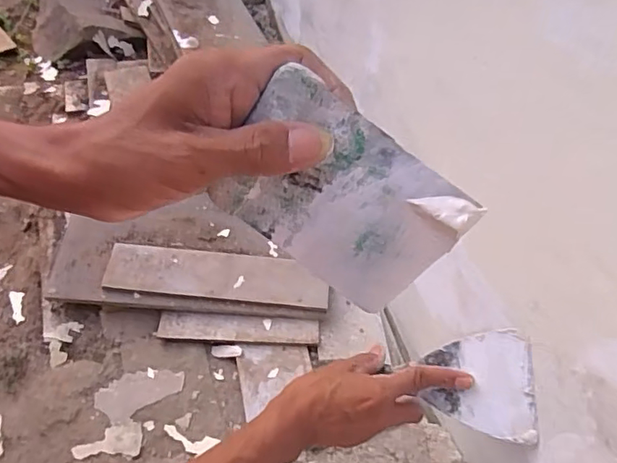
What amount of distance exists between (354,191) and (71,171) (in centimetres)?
12.4

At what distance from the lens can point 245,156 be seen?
0.738ft

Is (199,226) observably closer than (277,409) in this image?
No

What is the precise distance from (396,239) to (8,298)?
0.62 metres

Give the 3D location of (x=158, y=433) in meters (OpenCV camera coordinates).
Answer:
(-0.166, 0.224, 0.592)

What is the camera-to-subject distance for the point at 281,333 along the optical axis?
2.164 ft

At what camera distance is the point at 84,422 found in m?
0.59

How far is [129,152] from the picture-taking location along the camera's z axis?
22.2 cm

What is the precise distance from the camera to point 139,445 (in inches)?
22.94

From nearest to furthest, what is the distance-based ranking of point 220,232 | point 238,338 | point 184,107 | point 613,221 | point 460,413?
1. point 184,107
2. point 613,221
3. point 460,413
4. point 238,338
5. point 220,232

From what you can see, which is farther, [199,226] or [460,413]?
[199,226]

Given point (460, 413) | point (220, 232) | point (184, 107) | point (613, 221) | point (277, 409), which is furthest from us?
point (220, 232)

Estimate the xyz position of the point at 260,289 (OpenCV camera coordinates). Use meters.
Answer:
(-0.060, 0.072, 0.674)

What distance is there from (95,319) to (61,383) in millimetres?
88

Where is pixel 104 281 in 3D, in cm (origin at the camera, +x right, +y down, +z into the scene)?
(-25.8, 6.3, 67.1)

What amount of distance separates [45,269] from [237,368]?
0.977 ft

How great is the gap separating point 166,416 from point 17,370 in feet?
0.64

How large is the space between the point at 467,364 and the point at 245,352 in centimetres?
27.0

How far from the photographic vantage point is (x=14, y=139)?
236 millimetres

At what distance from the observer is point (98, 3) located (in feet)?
3.45

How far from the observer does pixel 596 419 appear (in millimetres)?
406

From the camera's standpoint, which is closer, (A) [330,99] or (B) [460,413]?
(A) [330,99]

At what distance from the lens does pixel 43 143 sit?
0.23 m
